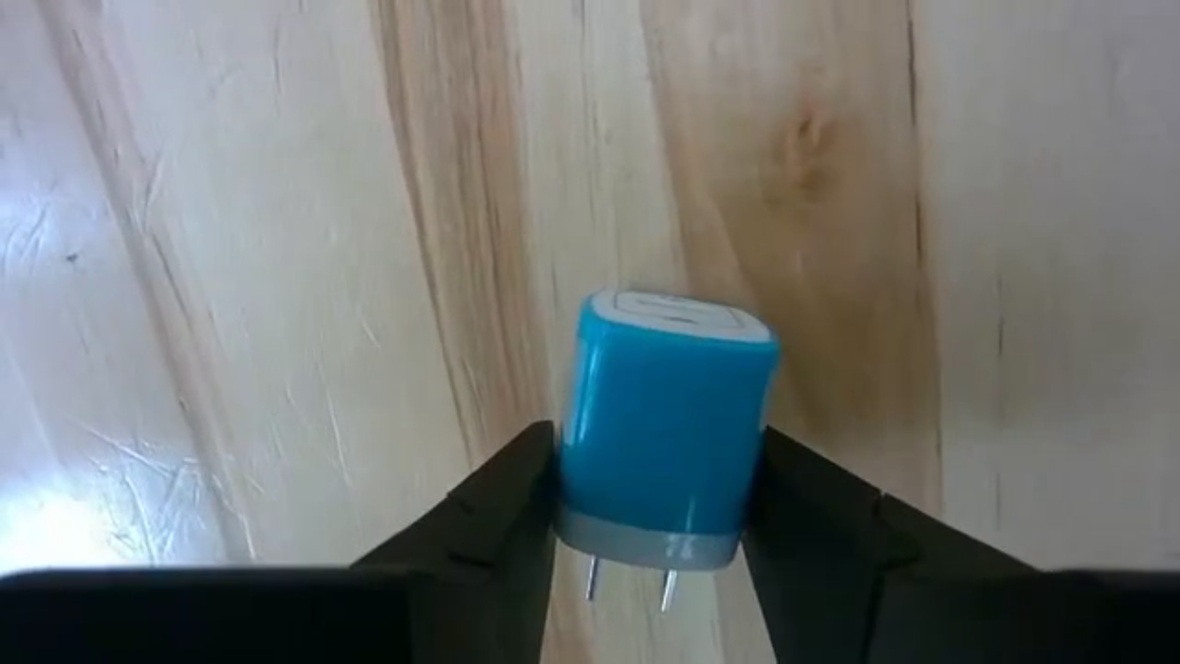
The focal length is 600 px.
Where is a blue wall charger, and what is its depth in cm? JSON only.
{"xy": [666, 434], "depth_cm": 7.8}
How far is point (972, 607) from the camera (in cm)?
4.7
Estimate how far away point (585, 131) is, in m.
0.096
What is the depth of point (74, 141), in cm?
10.4
